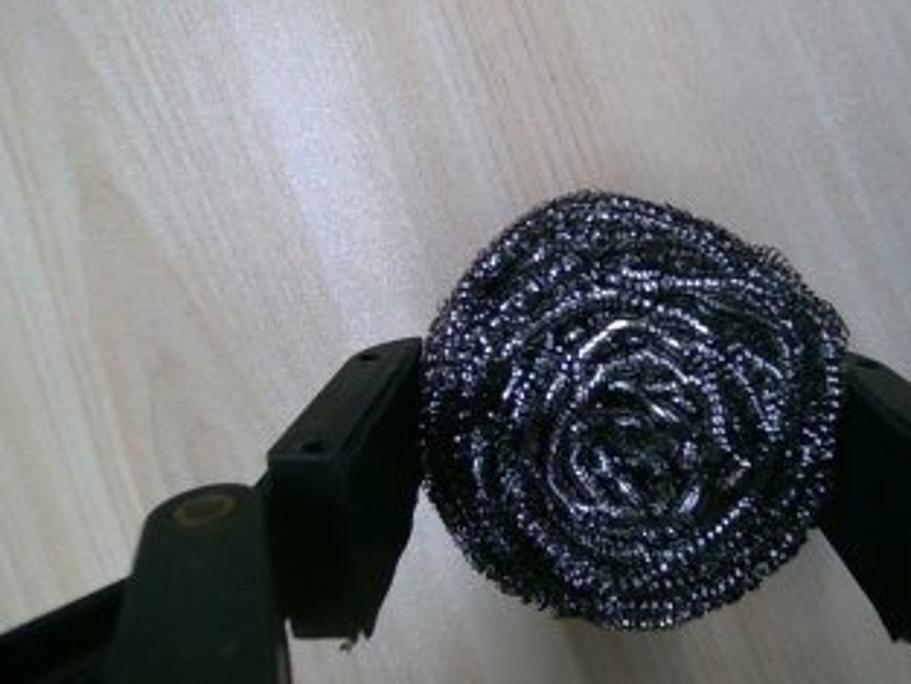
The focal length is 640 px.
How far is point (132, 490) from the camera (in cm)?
12.4
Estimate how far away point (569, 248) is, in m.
0.07
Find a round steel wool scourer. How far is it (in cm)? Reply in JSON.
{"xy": [635, 347], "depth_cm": 6.5}
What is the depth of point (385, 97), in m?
0.11
